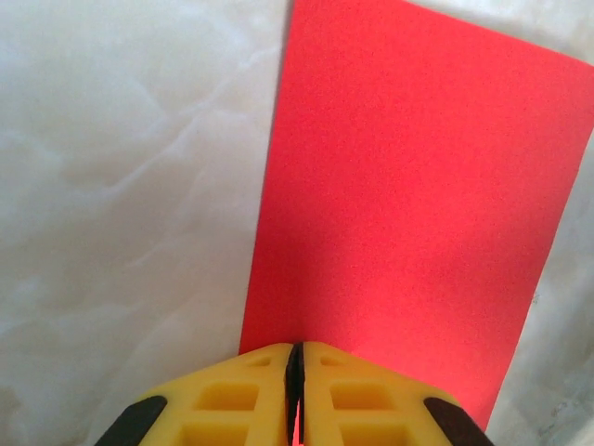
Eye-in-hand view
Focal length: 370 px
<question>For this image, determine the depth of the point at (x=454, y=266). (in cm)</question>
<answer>10.8</answer>
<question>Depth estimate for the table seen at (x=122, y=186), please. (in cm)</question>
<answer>6.7</answer>
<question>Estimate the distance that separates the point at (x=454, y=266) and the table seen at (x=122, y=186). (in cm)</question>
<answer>9.2</answer>
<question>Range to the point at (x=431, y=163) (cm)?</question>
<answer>9.5</answer>
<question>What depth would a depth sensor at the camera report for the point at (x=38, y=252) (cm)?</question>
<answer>6.4</answer>
